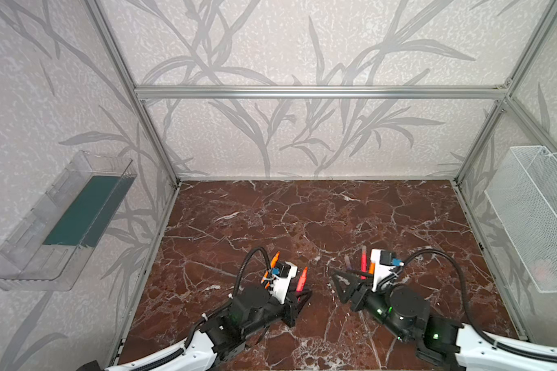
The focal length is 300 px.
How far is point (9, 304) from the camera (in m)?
0.583
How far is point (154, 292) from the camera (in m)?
0.930
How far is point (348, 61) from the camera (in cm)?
91.8
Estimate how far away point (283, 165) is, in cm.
123.0
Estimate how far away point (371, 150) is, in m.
1.184
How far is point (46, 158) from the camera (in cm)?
66.4
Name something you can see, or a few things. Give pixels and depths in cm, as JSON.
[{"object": "aluminium frame crossbar", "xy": [278, 92], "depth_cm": 97.5}]
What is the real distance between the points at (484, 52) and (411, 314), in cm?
81.9
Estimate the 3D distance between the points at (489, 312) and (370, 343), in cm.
37.6
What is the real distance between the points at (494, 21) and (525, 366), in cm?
86.5
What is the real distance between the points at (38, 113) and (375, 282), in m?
0.811
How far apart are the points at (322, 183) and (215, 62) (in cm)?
58.1
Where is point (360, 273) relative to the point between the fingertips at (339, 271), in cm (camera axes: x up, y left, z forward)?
-0.5, -5.1, 0.0
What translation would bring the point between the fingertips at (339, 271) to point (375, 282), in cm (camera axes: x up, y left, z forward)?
-0.6, -6.6, -8.5
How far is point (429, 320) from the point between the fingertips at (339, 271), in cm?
22.1
